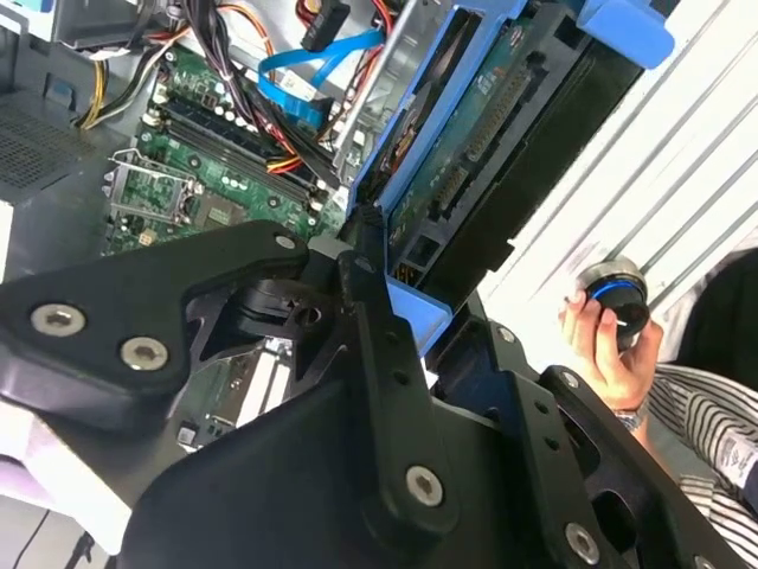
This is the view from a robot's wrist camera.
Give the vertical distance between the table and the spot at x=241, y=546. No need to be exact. Roughly 39 centimeters.
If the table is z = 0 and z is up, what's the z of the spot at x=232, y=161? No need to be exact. Roughly 2 centimeters.
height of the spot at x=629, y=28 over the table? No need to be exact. Roughly 31 centimeters.
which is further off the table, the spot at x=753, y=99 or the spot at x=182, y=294 The spot at x=182, y=294.
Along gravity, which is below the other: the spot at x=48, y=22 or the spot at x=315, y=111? The spot at x=48, y=22.
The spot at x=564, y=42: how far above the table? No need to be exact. Roughly 31 centimeters.
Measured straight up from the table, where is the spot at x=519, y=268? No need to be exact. Roughly 0 centimeters.
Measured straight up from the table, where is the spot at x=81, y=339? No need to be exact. Roughly 37 centimeters.
